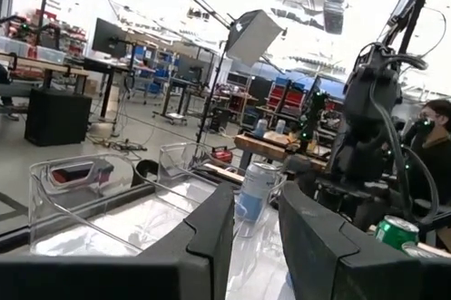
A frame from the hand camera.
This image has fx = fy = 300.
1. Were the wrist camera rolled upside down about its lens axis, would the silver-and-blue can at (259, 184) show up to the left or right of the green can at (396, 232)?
right
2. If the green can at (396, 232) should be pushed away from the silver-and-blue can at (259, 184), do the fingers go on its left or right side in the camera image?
left
